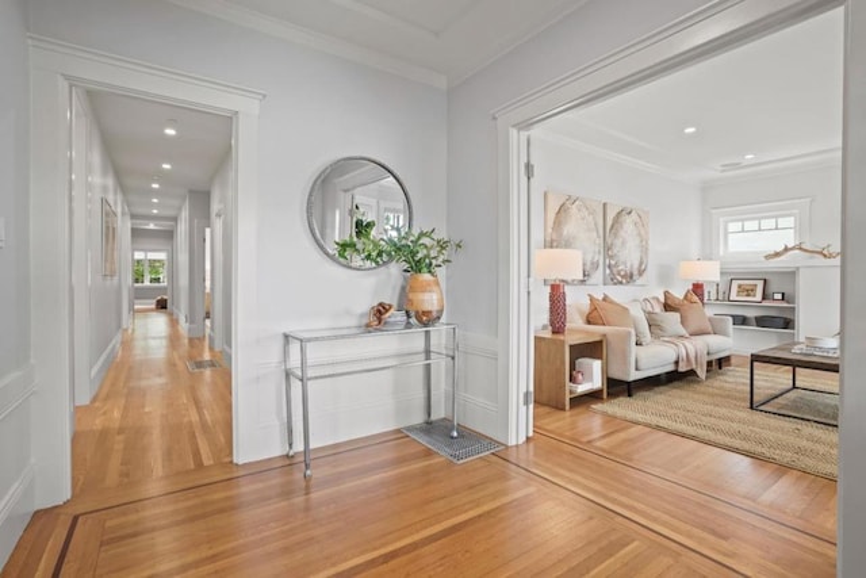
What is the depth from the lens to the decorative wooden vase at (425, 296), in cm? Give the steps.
Edges: (425, 273), (425, 325)
Physical size across the line of sight ~ 33.4 cm
Size in the image = 325 - 273 = 52 px
Focal length ~ 440 px
Depth = focal length * physical size / size in the image = 440 * 33.4 / 52 = 282.6 cm
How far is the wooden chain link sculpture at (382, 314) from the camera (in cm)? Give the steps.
Edges: (387, 302), (368, 327)
Physical size across the line of sight ~ 19.8 cm
Size in the image = sqrt((387 - 368)**2 + (327 - 302)**2) = 31 px
Depth = focal length * physical size / size in the image = 440 * 19.8 / 31 = 281.0 cm
